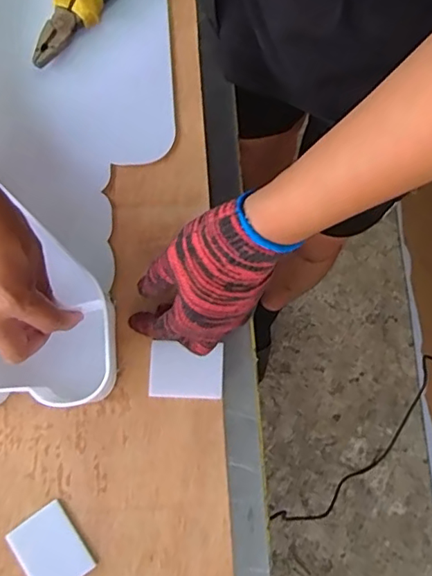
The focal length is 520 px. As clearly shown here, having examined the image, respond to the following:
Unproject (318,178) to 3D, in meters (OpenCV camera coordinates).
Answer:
(0.064, -0.068, 0.325)

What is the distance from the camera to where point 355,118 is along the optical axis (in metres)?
0.33

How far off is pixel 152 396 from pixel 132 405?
0.02 meters

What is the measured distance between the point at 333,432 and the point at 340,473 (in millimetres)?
89

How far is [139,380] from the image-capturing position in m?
0.47

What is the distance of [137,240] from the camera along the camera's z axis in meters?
0.49

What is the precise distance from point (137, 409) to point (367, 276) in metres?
0.94

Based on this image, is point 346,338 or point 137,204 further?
point 346,338

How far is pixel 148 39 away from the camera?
560 mm

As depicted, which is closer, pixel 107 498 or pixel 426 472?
pixel 107 498

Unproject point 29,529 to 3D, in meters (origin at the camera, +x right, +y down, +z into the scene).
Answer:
(-0.155, 0.200, 0.436)

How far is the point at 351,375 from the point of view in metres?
1.24

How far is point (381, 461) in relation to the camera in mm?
1212

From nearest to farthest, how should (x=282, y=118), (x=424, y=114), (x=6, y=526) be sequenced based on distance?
1. (x=424, y=114)
2. (x=6, y=526)
3. (x=282, y=118)

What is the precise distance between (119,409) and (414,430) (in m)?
0.96

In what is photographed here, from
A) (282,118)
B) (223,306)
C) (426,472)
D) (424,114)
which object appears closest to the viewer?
(424,114)

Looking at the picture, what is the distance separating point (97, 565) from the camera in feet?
1.44

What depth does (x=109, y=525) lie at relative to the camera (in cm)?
44.5

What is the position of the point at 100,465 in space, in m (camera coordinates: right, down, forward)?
(-0.100, 0.153, 0.452)

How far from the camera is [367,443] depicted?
1211 millimetres

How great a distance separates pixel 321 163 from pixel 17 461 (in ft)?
1.15

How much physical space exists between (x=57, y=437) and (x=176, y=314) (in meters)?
0.16

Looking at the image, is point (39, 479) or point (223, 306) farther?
point (39, 479)
